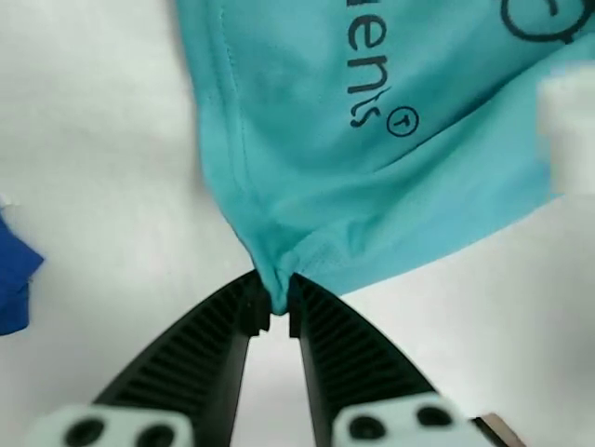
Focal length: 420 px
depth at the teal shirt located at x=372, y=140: 0.159 metres
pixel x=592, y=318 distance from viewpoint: 0.205 metres
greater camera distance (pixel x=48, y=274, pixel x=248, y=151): pixel x=48, y=274
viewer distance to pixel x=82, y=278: 0.198 metres
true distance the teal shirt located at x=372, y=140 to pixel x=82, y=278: 0.146 metres
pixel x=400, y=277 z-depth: 0.198 metres
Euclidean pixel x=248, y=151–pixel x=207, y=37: 0.041 metres
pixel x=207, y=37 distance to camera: 0.146 metres
